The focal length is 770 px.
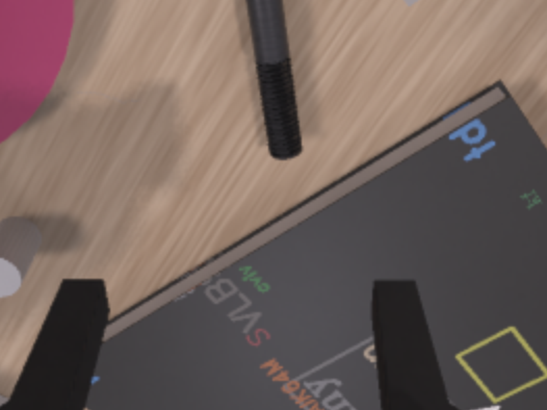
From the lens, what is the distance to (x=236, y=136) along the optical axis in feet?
0.892

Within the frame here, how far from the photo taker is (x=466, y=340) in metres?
0.303

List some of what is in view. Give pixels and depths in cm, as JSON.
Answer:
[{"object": "bolt", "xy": [271, 44], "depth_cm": 23.7}, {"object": "book", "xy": [296, 340], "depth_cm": 30.4}, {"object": "cap", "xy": [7, 257], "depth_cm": 27.4}]

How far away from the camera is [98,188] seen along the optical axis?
0.285 m

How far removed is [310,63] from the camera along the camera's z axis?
25.6 centimetres

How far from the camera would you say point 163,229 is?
0.294 meters

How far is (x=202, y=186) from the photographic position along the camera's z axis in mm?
283

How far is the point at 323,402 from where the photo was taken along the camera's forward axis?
0.322 metres

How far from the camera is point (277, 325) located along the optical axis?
301 mm
